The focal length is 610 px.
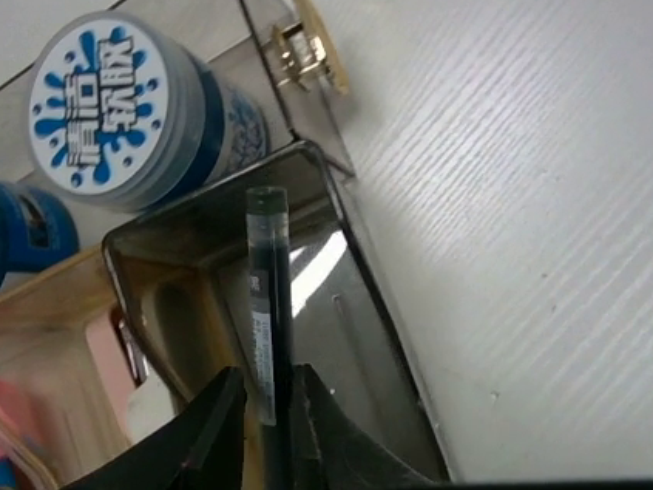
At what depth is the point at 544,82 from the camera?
228mm

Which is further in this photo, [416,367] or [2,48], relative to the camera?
[2,48]

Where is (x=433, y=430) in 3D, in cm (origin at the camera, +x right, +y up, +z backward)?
(3.2, -5.6, -18.3)

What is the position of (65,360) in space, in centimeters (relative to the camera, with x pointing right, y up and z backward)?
(-12.4, -5.5, -28.0)

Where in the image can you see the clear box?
(388, 365)

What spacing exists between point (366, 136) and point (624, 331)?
11.8 cm

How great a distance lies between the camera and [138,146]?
0.640 ft

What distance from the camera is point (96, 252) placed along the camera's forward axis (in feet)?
0.681

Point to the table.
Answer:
[596, 234]

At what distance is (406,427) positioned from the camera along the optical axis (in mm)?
228

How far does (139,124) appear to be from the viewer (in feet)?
0.642

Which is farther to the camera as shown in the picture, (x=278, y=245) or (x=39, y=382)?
(x=39, y=382)

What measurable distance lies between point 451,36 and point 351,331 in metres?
0.118

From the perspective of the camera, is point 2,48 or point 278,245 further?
point 2,48

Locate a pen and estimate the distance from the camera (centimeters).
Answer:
(264, 265), 14.3 centimeters

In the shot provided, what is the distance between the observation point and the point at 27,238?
10.06 inches

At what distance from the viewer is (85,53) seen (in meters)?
0.205

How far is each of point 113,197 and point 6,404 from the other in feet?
0.411

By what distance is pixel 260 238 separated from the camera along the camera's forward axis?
5.61 inches

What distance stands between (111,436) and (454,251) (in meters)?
0.172
